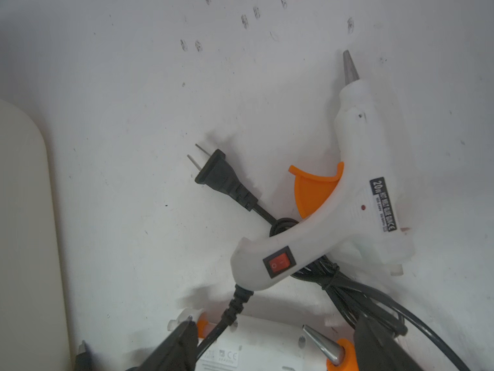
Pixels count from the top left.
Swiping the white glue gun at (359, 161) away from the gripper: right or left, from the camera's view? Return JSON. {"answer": "right"}
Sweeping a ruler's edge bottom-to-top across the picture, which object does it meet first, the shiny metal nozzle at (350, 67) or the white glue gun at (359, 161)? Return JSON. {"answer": "the white glue gun"}
